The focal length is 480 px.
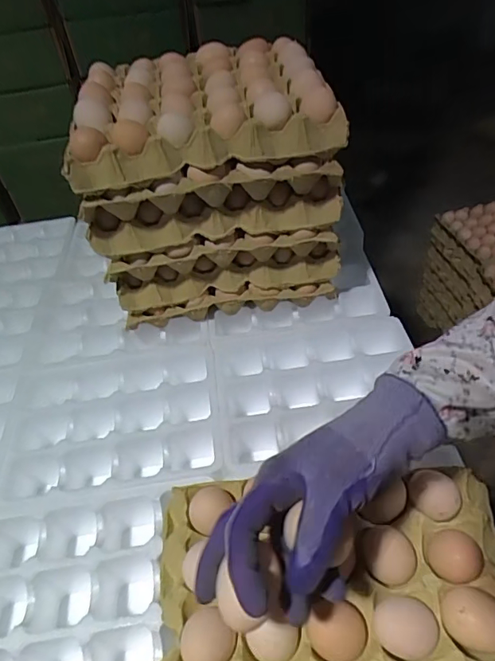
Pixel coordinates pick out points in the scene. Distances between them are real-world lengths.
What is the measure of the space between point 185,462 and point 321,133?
40.1 cm

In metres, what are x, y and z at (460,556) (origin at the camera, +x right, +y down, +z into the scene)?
(0.165, 0.175, 0.371)

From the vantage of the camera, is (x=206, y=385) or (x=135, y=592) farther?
(x=206, y=385)

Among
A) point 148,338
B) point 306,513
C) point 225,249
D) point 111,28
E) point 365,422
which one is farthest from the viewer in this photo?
point 111,28

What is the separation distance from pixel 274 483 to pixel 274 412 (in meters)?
0.252

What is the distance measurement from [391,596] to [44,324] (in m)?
0.566

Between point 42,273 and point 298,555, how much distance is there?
2.201ft

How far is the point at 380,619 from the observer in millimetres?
353

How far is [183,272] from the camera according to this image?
0.599 meters

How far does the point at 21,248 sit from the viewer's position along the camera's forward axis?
2.740ft

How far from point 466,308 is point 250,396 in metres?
1.240

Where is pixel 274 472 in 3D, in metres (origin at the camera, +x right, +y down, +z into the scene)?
(0.016, 0.087, 0.294)

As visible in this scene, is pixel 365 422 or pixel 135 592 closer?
pixel 365 422

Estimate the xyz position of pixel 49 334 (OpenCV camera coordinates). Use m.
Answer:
(-0.282, 0.006, 0.681)

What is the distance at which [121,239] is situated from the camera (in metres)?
0.541

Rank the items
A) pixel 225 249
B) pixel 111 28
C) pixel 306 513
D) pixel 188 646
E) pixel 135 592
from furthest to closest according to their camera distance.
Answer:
pixel 111 28
pixel 225 249
pixel 135 592
pixel 188 646
pixel 306 513

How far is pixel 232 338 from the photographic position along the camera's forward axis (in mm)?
644

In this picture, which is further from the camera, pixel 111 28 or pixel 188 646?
pixel 111 28

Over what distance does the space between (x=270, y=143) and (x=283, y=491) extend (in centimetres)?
35.0

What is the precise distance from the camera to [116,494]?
0.488 meters

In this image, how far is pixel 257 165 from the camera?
19.43 inches

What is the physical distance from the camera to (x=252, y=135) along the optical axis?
47.8cm

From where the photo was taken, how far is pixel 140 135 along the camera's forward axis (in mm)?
485
